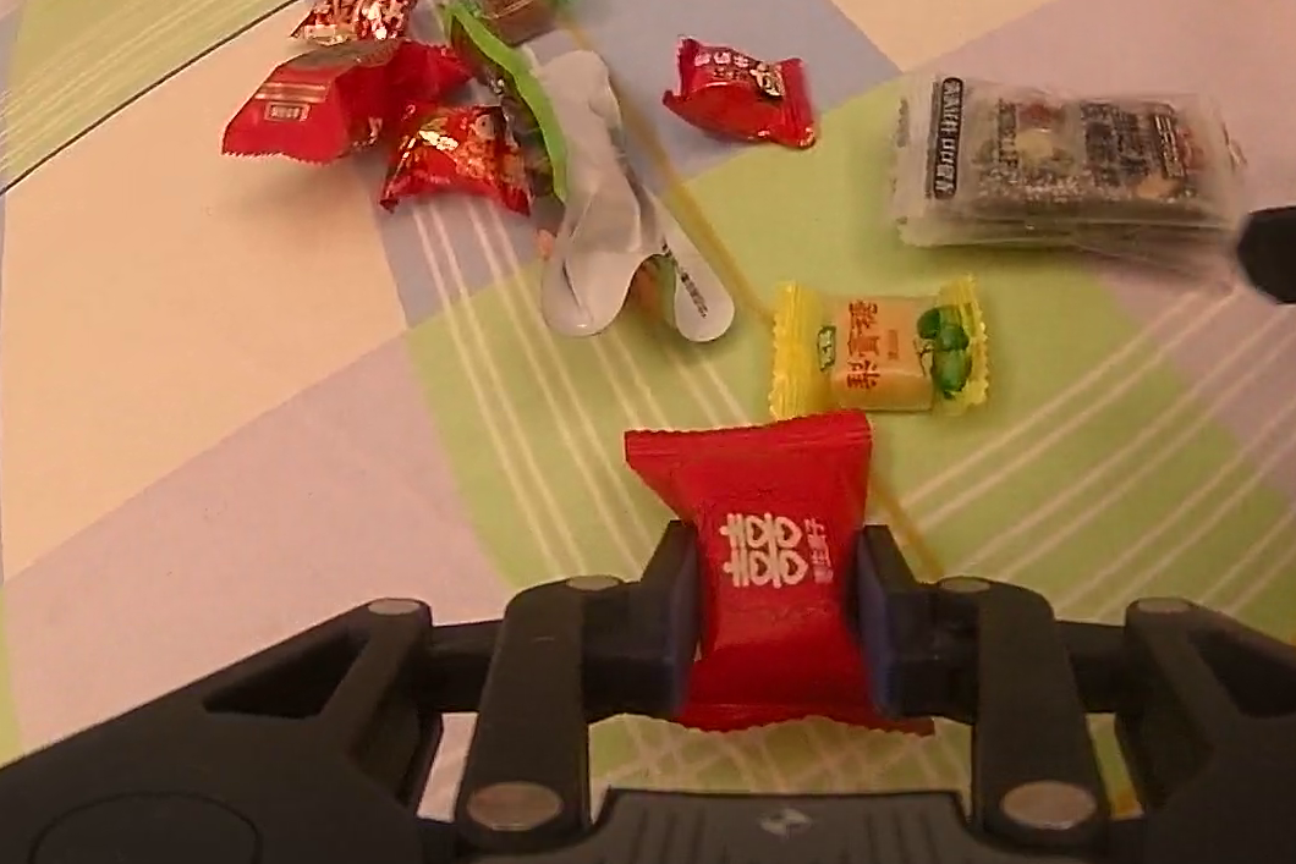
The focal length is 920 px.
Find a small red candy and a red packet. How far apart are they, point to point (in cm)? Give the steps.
Small red candy: pixel (729, 93), depth ~ 22.6 cm
Red packet: pixel (776, 501), depth ~ 15.2 cm
Difference in the image plane ~ 8.9 cm
Depth difference = 22.6 - 15.2 = 7.4 cm
Total distance = sqrt(difference in the image plane**2 + depth difference**2) = sqrt(8.9**2 + 7.4**2) = 11.6 cm
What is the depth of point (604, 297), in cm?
18.7
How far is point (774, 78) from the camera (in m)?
0.231
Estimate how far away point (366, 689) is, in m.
0.076
